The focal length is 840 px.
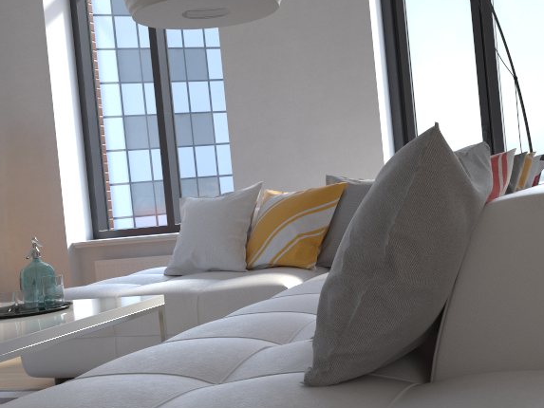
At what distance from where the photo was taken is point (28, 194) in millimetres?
5997

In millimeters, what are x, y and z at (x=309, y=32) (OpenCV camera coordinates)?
(230, -1063, 5240)

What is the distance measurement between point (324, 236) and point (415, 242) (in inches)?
105

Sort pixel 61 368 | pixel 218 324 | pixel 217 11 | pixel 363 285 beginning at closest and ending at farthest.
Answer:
pixel 363 285 → pixel 218 324 → pixel 217 11 → pixel 61 368

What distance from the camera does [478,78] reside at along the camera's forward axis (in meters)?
5.30

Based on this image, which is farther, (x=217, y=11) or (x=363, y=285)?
(x=217, y=11)

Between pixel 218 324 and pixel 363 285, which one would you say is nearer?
pixel 363 285

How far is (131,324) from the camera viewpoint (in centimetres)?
364

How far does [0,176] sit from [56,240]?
651 millimetres

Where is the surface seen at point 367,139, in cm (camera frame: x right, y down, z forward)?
(58, -39, 514)

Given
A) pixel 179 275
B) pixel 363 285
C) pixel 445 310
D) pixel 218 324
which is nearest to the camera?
pixel 363 285

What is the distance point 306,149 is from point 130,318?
8.40ft

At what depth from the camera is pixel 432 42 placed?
17.9 ft

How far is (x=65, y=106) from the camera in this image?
19.8ft

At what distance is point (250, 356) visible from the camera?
6.10 feet

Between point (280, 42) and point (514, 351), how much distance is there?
4030 mm

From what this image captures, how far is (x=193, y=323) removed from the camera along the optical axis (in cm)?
354

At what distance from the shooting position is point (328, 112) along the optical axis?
5216 millimetres

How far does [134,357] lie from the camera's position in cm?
193

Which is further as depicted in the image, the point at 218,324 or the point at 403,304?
the point at 218,324

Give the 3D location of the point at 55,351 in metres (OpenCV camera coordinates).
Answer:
(-0.97, 0.66, 3.78)

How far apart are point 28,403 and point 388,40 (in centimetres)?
432

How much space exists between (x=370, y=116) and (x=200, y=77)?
4.81 feet
